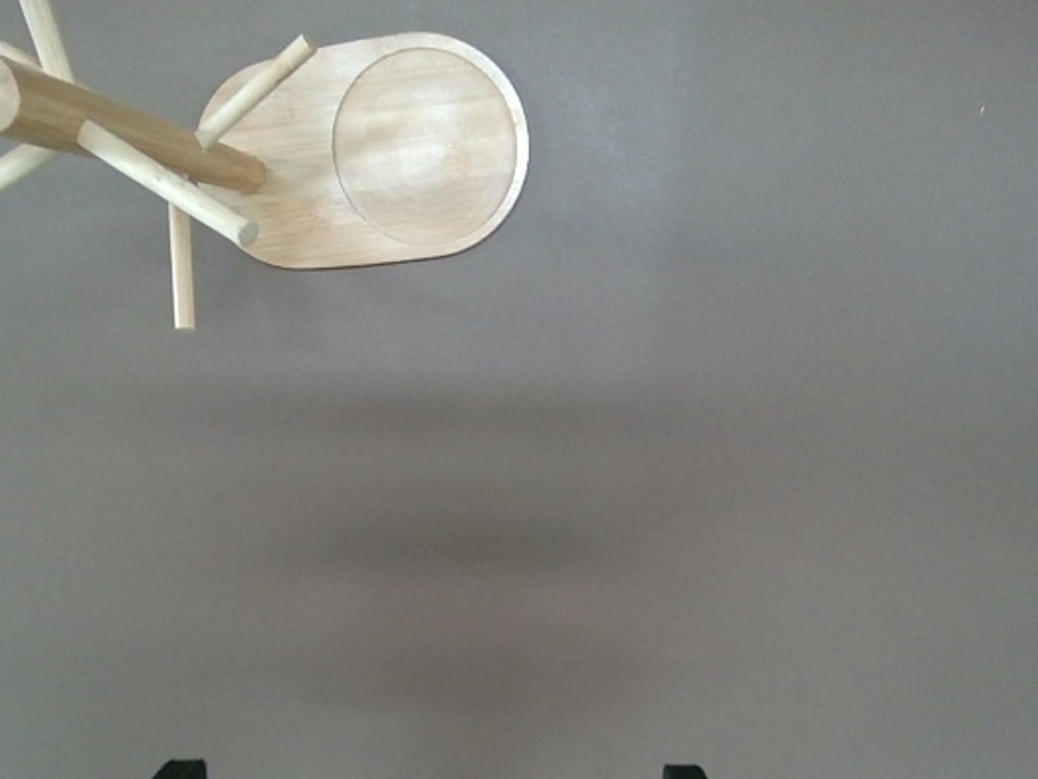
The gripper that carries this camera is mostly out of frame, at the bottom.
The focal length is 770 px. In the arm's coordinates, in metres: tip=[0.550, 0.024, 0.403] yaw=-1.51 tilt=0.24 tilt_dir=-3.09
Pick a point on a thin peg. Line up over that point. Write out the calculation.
Thin peg: at (294, 58)
Spot straight below the gripper: (472, 383)
Offset right in the picture: about -0.079 m
Offset up in the picture: about 0.187 m
Picture right, in the arm's axes = (cos(yaw), sin(yaw)) = (cos(-1.51), sin(-1.51)) = (0.061, -0.998)
Picture up, in the arm's axes = (-sin(yaw), cos(yaw)) = (0.998, 0.061)
Move = offset right * picture right + offset up * picture up = -0.079 * (0.061, -0.998) + 0.187 * (0.998, 0.061) = (0.182, 0.090) m
Goal = tip + move = (0.550, 0.024) + (0.182, 0.090) = (0.732, 0.114) m
Length of the move = sqrt(0.182^2 + 0.090^2) = 0.203 m
Lined up to begin with (within 0.02 m)? 0.203 >= 0.02, so no
